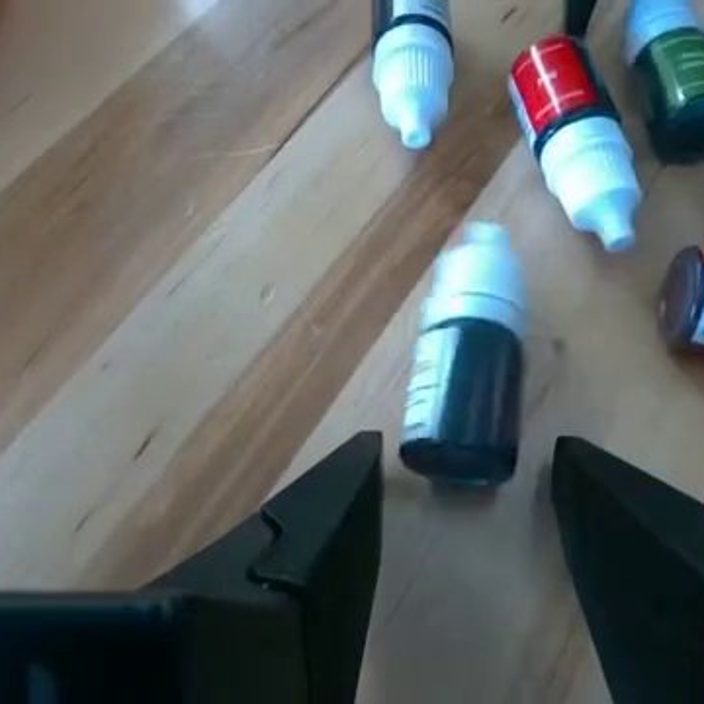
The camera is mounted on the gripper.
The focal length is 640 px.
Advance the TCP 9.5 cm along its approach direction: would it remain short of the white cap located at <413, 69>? No.
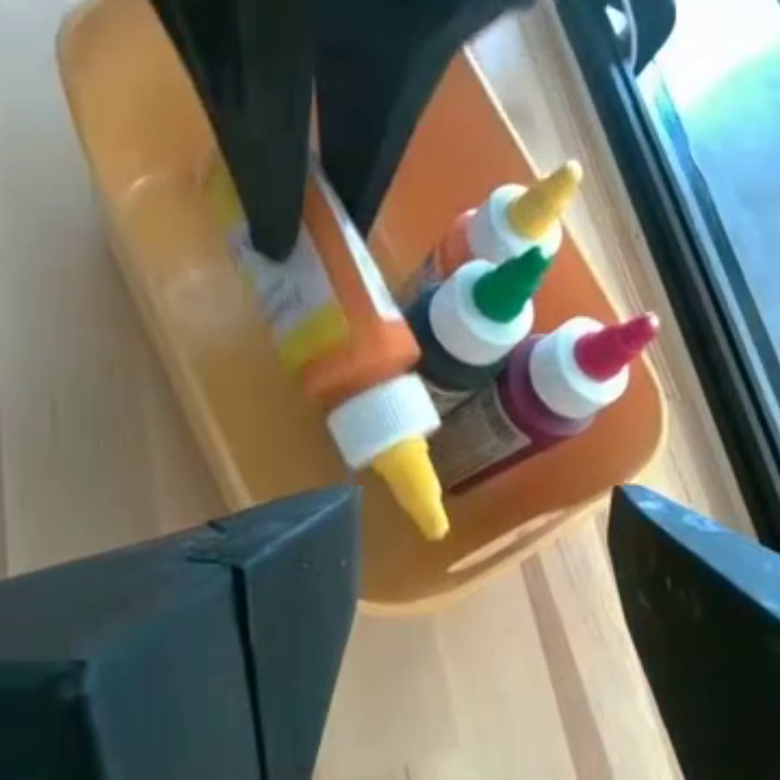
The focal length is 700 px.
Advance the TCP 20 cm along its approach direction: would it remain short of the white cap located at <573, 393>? No.
